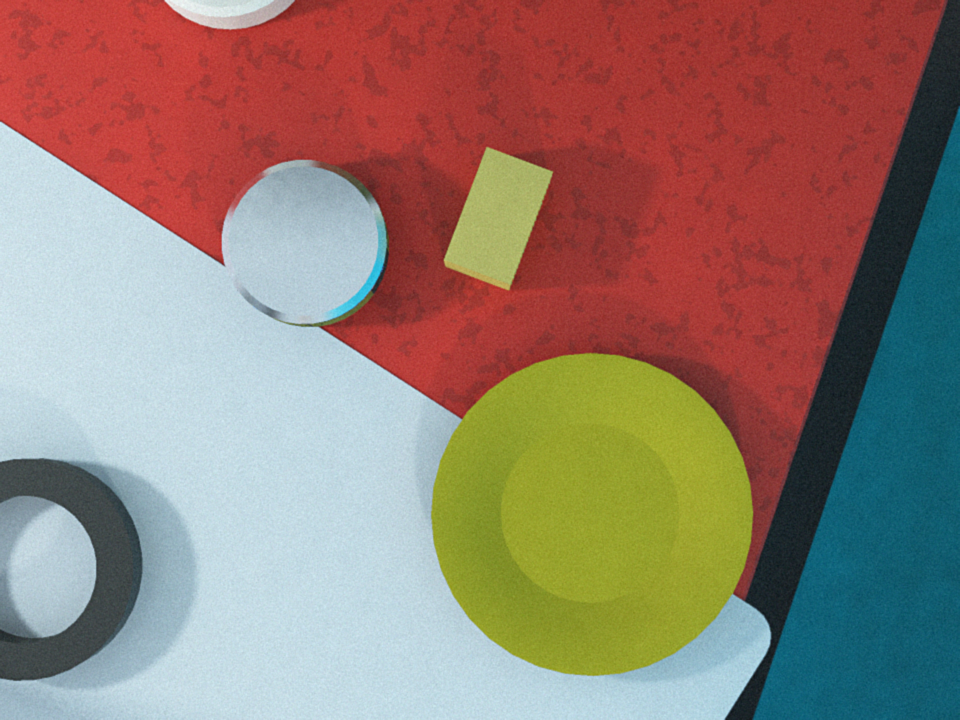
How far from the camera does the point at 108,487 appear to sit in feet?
2.926

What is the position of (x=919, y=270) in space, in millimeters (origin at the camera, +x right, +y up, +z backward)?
(440, 90, -1687)

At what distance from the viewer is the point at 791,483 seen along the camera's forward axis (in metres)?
1.746

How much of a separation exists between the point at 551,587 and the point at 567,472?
6.1 centimetres

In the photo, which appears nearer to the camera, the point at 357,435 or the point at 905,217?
the point at 357,435

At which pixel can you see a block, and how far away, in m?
(497, 218), 0.866 m

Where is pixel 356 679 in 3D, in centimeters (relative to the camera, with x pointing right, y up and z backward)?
(-6.5, -16.9, -89.0)

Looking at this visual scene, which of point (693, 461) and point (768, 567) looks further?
point (768, 567)

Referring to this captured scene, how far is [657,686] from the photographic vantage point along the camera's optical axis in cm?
89.0

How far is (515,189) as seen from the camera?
2.843 feet

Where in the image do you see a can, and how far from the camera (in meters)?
[305,243], 0.865 meters

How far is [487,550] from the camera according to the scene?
34.81 inches

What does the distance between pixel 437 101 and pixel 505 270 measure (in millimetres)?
107

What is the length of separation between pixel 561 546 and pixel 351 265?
7.27 inches

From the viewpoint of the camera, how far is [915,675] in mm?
1246

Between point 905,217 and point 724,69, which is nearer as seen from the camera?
point 724,69

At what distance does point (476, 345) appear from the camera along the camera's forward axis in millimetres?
899

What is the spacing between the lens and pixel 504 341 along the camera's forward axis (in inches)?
35.41

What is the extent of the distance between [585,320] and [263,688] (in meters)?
0.259
